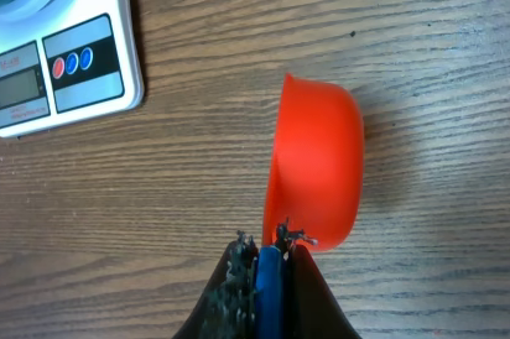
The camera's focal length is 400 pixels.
<question>Calculate the distance from the orange scoop at (x=315, y=184) to the white scale at (x=58, y=67).</question>
<answer>Approx. 23 cm.</answer>
<question>Can you tell how far the orange scoop is from the camera?</question>
<answer>Approx. 13 cm.</answer>
<question>What is the longest dimension of the orange scoop?</question>
<answer>Approx. 5 cm.</answer>
<question>How far is the white scale from where the picture was taken?</question>
<answer>Approx. 28 cm.</answer>
